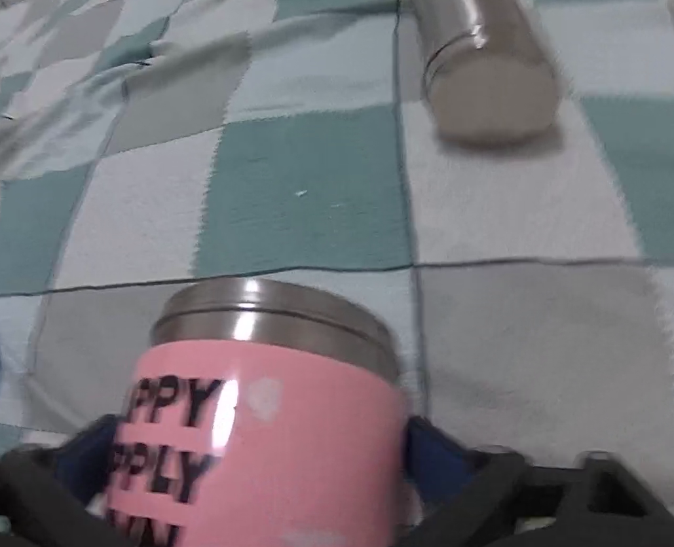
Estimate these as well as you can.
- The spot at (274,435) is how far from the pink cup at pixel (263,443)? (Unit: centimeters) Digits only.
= 0.3
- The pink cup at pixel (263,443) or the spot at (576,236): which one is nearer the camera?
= pink cup at pixel (263,443)
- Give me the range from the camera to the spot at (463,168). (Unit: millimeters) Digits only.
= 217
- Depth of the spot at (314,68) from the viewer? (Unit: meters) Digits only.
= 0.281
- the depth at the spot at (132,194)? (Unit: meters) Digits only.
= 0.264
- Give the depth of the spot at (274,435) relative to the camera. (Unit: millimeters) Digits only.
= 97
